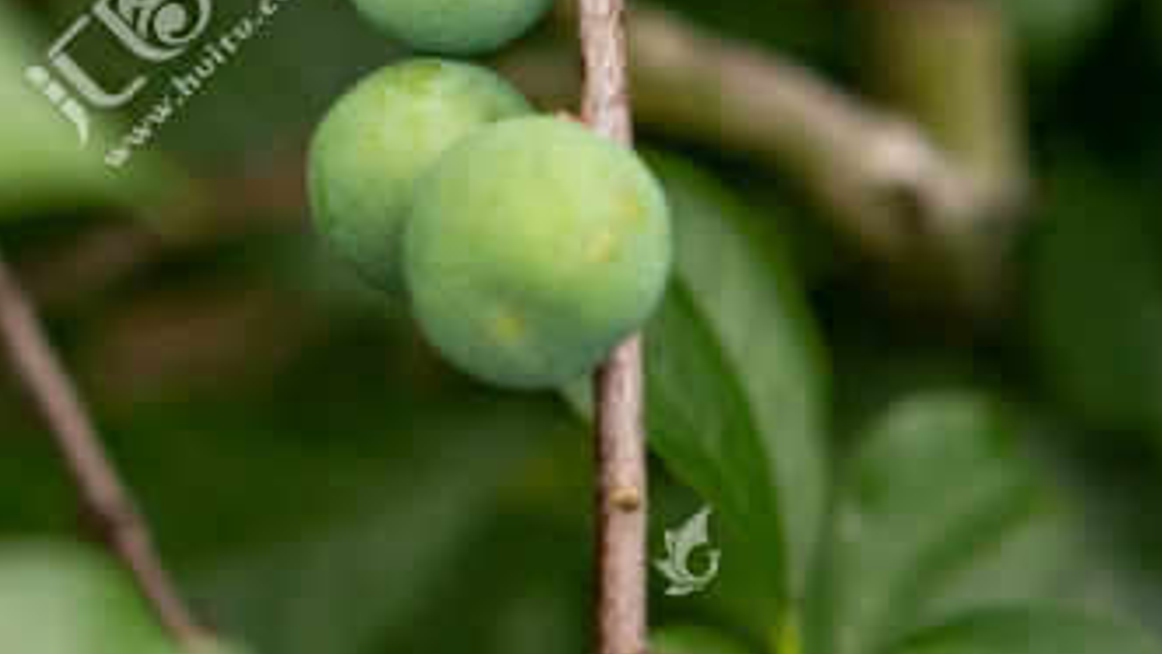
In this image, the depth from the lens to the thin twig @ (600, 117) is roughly 34.7 centimeters.
